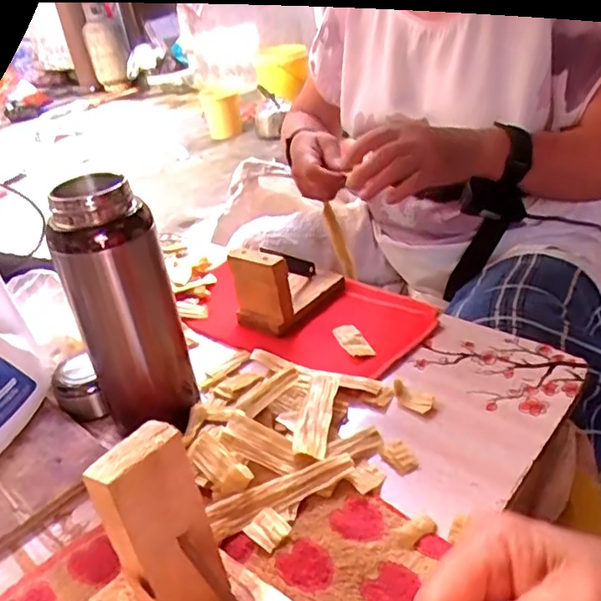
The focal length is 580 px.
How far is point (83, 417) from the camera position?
1.646 ft

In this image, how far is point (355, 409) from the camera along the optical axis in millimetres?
478

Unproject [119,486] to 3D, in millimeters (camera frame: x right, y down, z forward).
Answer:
(-80, 82, 258)

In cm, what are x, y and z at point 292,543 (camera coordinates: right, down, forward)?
(-0.5, 15.6, 37.4)

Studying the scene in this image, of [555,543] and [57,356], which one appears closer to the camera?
[555,543]

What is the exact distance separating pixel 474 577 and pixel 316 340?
334mm

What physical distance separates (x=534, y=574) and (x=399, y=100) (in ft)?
2.135

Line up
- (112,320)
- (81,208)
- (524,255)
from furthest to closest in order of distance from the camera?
(524,255) → (112,320) → (81,208)

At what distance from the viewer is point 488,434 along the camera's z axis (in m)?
0.437

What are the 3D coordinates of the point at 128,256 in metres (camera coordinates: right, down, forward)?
(-0.120, -0.031, 0.407)

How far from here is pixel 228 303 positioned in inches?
24.54

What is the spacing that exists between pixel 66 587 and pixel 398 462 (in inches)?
9.14

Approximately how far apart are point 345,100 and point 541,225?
1.053 feet

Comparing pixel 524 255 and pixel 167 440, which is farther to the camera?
pixel 524 255

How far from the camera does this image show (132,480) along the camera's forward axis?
0.263 meters

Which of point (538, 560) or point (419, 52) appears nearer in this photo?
point (538, 560)

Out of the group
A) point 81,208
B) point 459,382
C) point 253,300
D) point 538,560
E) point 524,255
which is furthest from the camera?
point 524,255

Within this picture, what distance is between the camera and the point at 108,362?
0.445 meters

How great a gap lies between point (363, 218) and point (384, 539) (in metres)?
0.584

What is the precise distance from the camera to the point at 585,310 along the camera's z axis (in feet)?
2.168

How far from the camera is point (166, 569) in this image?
286 millimetres

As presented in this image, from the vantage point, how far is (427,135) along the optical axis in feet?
1.908

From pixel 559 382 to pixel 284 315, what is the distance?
24.9 cm
